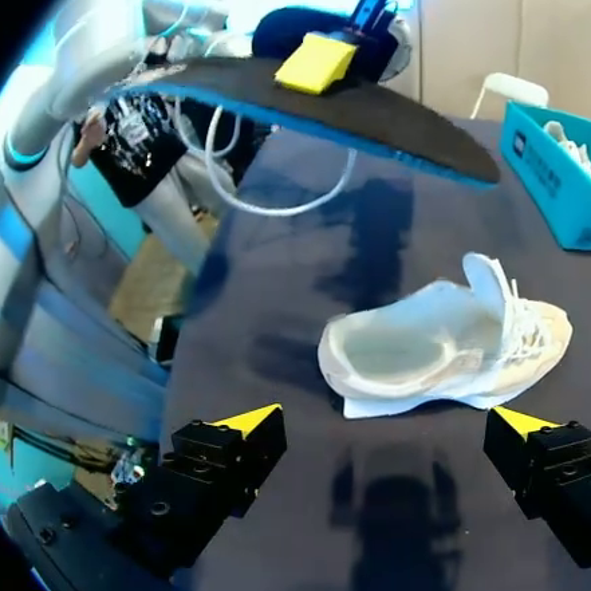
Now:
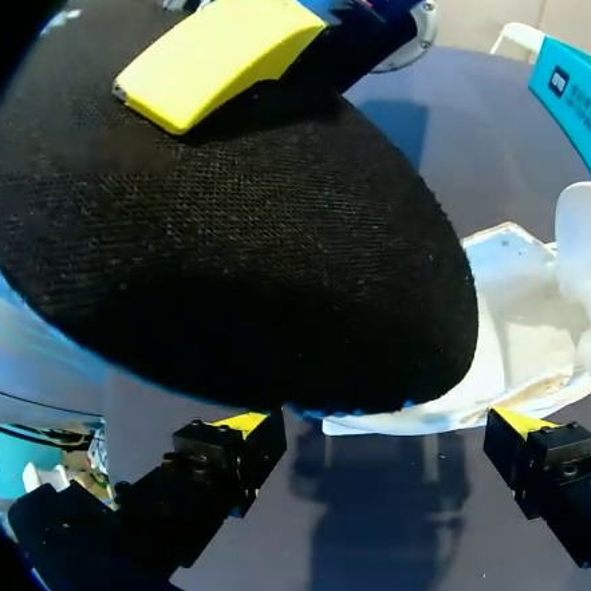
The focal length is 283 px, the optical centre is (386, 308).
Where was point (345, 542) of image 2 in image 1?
[359, 499]
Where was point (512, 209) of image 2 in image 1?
hidden
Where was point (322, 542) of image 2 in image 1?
[343, 500]
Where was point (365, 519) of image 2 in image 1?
[374, 479]
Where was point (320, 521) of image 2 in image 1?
[342, 483]
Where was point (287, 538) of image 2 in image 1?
[317, 499]
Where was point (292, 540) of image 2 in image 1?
[321, 501]
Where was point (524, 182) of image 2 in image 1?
[485, 241]
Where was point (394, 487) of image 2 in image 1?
[394, 454]
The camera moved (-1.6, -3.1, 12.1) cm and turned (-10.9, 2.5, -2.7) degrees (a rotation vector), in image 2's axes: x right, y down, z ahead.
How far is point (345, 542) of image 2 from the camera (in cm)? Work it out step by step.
Match in image 1: (359, 499)
Lens distortion: too large to triangulate
Depth by eye ≈ 16.2 cm
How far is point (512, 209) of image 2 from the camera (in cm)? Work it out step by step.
Match in image 1: hidden, so can't triangulate
Depth by eye ≈ 27.0 cm
